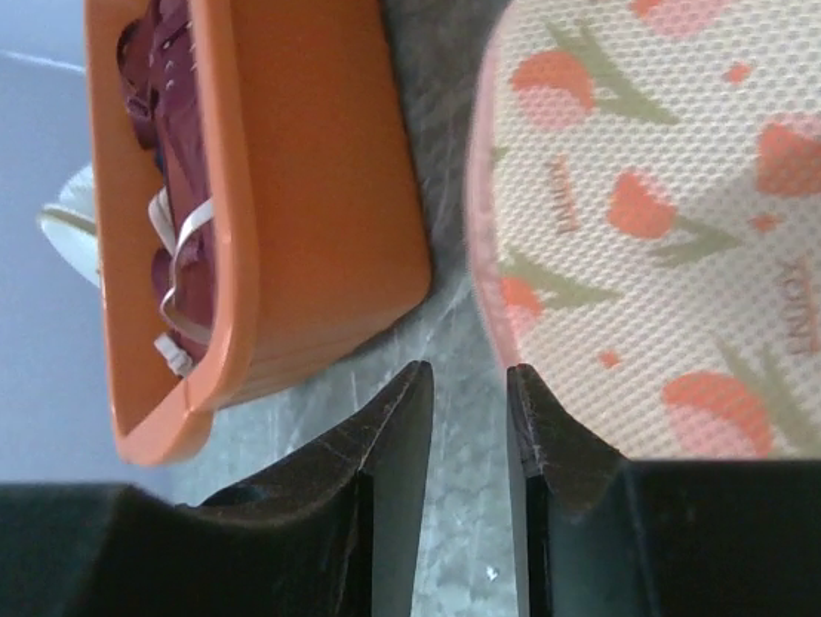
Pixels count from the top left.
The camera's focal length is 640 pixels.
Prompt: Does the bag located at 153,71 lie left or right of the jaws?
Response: Pretty sure it's left.

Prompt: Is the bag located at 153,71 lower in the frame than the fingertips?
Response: No.

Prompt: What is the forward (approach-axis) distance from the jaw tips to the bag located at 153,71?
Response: Estimated 0.222 m.

